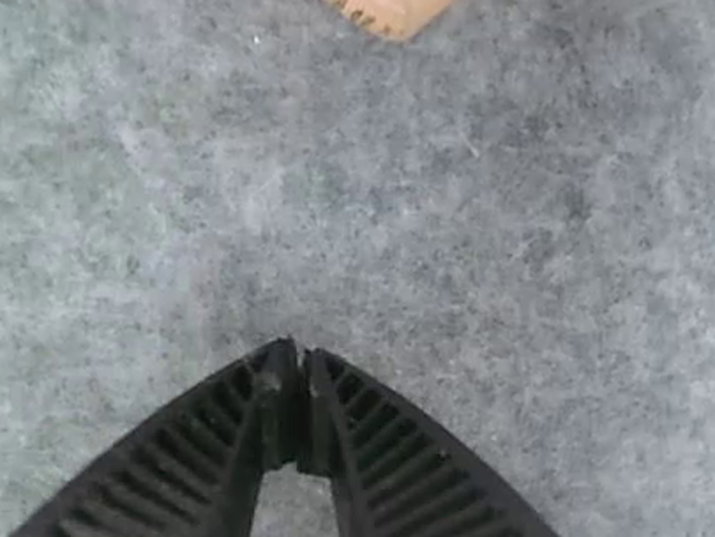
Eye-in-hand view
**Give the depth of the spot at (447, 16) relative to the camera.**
Roughly 0.142 m from the viewpoint.

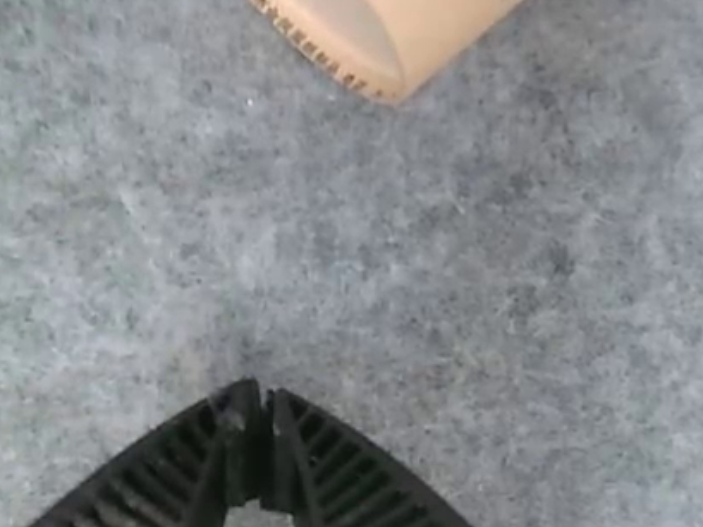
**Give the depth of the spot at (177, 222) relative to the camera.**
Roughly 0.134 m from the viewpoint.

